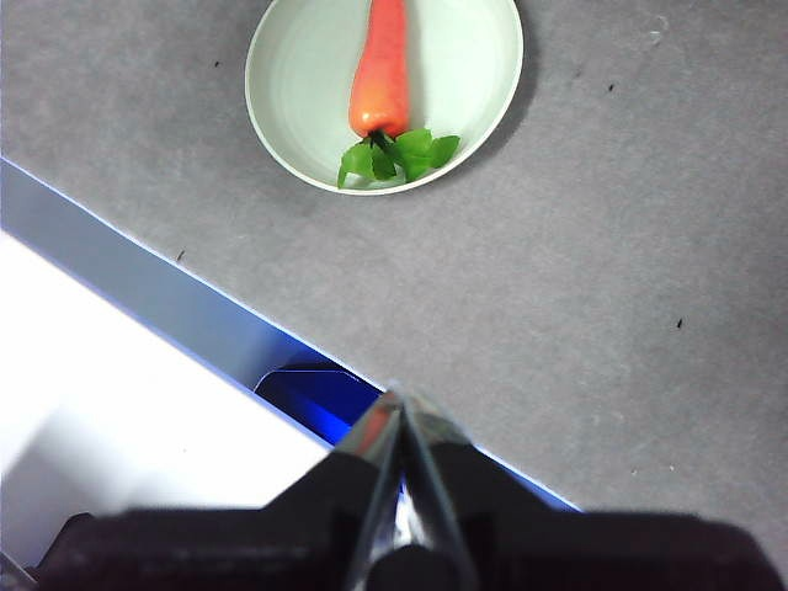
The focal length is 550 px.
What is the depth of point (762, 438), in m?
0.325
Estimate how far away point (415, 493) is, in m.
0.106
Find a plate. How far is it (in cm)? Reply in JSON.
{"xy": [308, 42], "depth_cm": 43.3}
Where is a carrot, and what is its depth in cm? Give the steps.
Location: (378, 95)
Edges: (357, 68), (406, 68)
Size in the image = 406 − 357 = 49 px
Actual size ≈ 3.4 cm
Distance = focal length × actual size / size in the image = 550 × 3.4 / 49 = 38.2 cm
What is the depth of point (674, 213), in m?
0.357
